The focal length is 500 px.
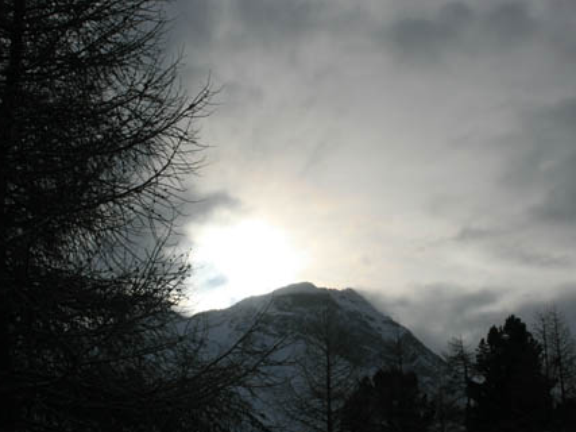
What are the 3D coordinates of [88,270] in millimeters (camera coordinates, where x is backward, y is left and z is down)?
(-4843, 1922, 534)

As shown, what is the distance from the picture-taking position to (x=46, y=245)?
4.74m

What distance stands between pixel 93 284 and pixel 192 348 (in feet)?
3.62

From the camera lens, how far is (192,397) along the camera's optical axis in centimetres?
380

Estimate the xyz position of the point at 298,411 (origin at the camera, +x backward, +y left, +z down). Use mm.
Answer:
(-16973, -374, 6714)

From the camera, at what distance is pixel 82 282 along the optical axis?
4.62 m

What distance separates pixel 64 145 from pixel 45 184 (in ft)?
1.53

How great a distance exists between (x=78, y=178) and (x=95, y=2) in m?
2.36

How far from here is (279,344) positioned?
14.1ft

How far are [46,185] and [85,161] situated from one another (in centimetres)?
83

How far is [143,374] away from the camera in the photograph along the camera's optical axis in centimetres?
490

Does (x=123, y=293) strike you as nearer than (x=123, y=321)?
No

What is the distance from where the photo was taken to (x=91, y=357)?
4088 mm

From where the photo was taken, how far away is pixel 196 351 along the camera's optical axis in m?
4.42

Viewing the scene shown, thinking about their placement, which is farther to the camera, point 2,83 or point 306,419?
point 306,419

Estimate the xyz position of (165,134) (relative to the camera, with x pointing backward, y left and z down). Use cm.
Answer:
(-522, 126, -83)

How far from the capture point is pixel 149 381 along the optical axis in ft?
15.9

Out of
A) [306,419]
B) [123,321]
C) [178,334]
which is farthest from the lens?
[306,419]

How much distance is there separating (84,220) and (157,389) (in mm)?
1826

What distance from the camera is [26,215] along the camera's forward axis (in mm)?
4610

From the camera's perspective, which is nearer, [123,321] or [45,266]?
[123,321]

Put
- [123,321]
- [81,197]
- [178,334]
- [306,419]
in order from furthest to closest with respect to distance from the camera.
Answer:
[306,419]
[178,334]
[81,197]
[123,321]

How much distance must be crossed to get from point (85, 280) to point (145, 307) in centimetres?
69
